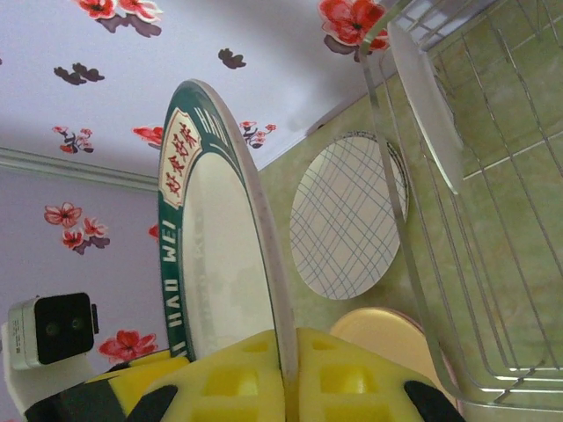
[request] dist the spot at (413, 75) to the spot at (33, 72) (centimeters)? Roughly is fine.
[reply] 53 centimeters
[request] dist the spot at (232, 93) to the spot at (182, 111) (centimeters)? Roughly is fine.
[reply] 43 centimeters
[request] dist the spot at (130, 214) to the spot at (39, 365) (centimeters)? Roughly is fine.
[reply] 66 centimeters
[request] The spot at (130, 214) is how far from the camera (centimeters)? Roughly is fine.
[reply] 82 centimeters
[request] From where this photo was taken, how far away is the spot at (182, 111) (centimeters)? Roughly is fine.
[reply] 15 centimeters
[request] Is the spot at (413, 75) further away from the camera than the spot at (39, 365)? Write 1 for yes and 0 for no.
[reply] 1
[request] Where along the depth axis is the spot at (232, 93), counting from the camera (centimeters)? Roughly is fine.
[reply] 56 centimeters
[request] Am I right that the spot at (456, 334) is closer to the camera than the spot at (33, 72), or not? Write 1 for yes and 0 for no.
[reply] 1
